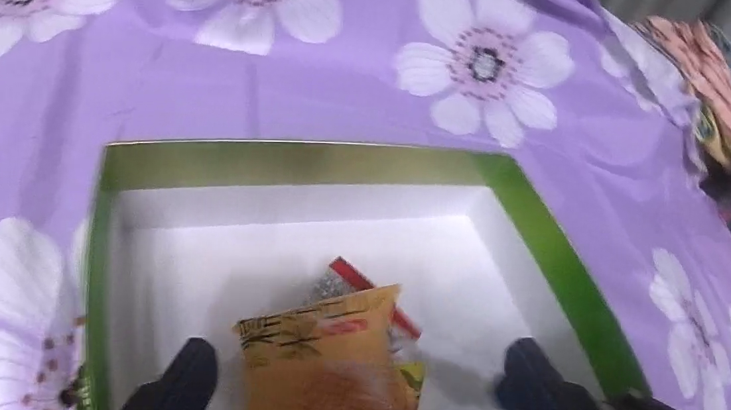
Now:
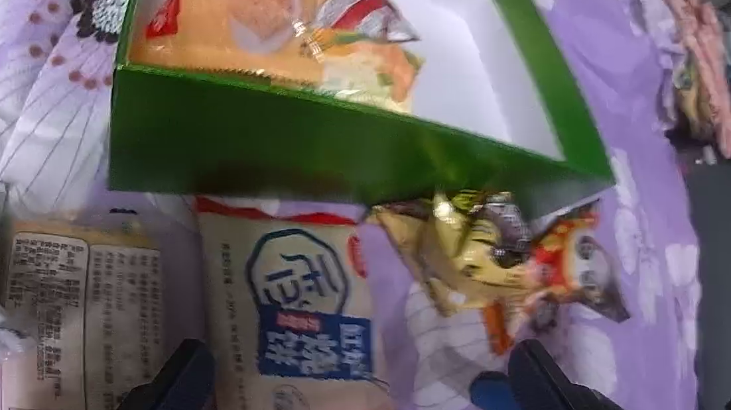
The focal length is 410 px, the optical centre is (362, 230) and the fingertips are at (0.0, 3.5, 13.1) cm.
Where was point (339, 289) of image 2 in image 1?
out of view
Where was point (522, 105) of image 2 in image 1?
[540, 303]
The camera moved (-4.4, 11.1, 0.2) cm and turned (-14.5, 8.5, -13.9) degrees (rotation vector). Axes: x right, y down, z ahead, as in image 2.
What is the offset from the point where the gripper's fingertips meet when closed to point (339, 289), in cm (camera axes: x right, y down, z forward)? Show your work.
Same point in image 1: out of view, so can't triangulate
Depth ≈ 15.6 cm
Right of the camera = (x - centre x) · depth / focal length = (339 - 362) · 15.6 / 410 = -0.9 cm
Down from the camera = (y - centre y) · depth / focal length = (289 - 230) · 15.6 / 410 = 2.2 cm
From the fingertips = (right, down, depth) - fingertips = (-0.9, 2.2, 15.6) - (0.0, 3.5, 13.1) = (-0.9, -1.3, 2.5) cm
Would closing now pinch that exact spot? no
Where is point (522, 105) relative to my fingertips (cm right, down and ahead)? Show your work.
Same point in image 1: (540, 303)
Lens distortion: too large to triangulate
Depth ≈ 28.5 cm
Right of the camera ≈ 12.2 cm
Down from the camera ≈ -9.5 cm
From the fingertips = (right, down, depth) - fingertips = (12.2, -9.5, 28.5) - (0.0, 3.5, 13.1) = (12.2, -13.0, 15.4) cm
Would closing now pinch that exact spot? no
